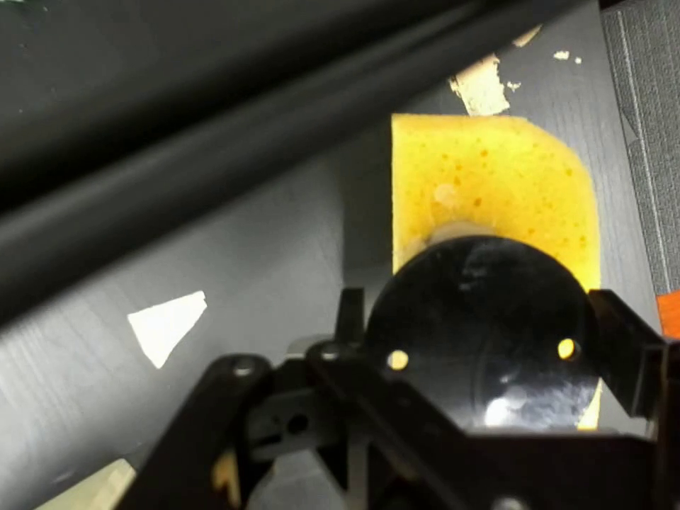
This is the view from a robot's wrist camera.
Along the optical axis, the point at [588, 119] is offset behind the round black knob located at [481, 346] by 0.163 meters.
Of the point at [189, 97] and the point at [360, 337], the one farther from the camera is the point at [189, 97].
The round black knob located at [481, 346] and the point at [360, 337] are 0.035 meters apart.
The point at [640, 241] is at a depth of 0.320 meters.
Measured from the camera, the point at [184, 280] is 0.328 meters away.
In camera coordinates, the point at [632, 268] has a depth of 0.324 meters.
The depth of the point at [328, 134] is 0.306 meters.
